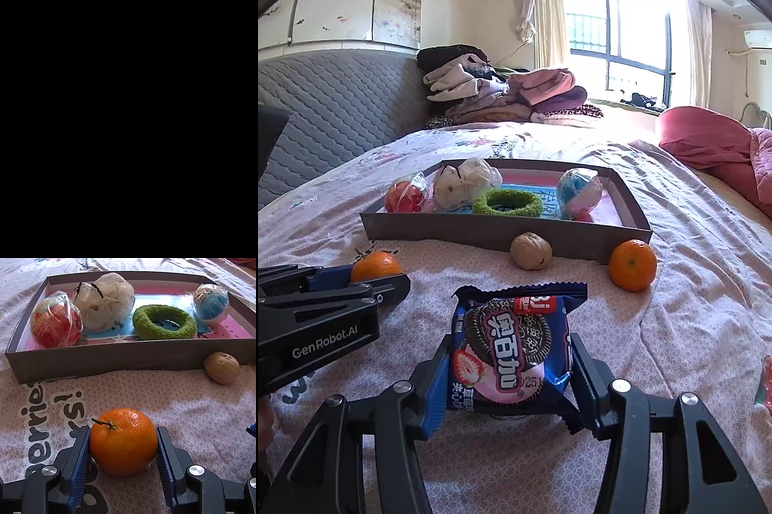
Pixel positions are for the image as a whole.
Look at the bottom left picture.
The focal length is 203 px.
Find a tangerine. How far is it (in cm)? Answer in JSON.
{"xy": [123, 441], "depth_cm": 9.7}
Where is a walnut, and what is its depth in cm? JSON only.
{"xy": [221, 368], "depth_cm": 16.5}
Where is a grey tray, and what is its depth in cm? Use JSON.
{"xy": [128, 360], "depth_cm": 17.4}
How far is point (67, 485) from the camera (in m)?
0.072
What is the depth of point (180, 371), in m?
0.185
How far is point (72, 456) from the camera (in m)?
0.090
